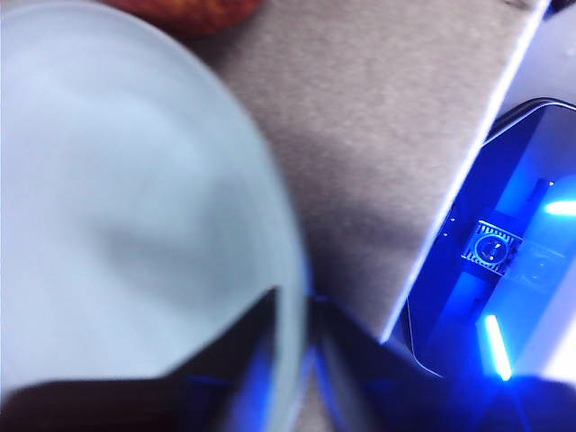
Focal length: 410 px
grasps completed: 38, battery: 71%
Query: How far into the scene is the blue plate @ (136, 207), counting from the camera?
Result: Close to 6.9 in.
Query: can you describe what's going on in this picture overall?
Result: a big, pale, plate-like object fills the left side, out of focus, on a greyish surface with something red at the top edge. on the right, past the edge of the surface, there's a dark glossy area with bright blue lights and what looks like a lens. dark, blurry gripper parts show along the bottom.
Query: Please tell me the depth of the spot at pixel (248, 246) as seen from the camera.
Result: Somewhere near 6.4 in.
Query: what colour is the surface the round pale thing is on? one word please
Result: grey
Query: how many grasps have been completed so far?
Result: 38 grasps have been completed.
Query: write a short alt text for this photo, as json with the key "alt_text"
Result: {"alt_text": "blurry close-up of a pale round plate-like object on a greyish surface, with bright blue lights at the right"}
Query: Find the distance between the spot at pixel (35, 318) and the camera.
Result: The spot at pixel (35, 318) sits about 7.5 in away.
